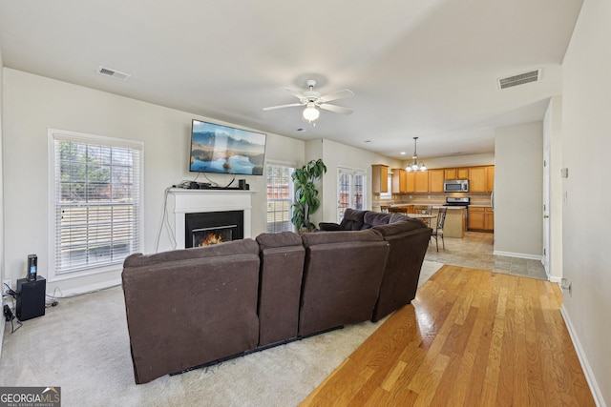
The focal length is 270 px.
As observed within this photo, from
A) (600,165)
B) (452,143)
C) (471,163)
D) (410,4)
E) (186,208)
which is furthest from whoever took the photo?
(471,163)

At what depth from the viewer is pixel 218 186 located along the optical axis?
190 inches

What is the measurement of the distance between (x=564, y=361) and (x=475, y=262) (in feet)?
10.2

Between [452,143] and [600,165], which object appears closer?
[600,165]

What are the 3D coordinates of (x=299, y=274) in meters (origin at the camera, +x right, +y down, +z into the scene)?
(-0.05, 0.55, 2.10)

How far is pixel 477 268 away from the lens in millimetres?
4504

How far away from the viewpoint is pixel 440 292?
11.2 feet

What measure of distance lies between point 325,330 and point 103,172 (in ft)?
11.2

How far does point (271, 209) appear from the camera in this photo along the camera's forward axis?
5.95 meters

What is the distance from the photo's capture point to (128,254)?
3.84 m

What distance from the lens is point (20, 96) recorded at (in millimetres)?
2955

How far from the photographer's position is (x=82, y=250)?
3406 millimetres

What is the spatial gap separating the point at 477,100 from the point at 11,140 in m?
5.74

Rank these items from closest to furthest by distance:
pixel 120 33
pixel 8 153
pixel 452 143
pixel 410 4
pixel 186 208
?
1. pixel 410 4
2. pixel 120 33
3. pixel 8 153
4. pixel 186 208
5. pixel 452 143

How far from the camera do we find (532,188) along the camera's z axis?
5020 millimetres

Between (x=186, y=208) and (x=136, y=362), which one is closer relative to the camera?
(x=136, y=362)

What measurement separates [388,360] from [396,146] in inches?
256

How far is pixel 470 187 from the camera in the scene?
355 inches

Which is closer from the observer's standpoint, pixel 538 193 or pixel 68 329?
pixel 68 329

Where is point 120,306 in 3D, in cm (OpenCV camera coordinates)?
(-204, 114, 300)

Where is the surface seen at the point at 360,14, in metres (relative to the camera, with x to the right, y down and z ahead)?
(0.41, -1.42, 2.04)

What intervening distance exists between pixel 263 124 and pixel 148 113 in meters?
1.93

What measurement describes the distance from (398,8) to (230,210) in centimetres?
390
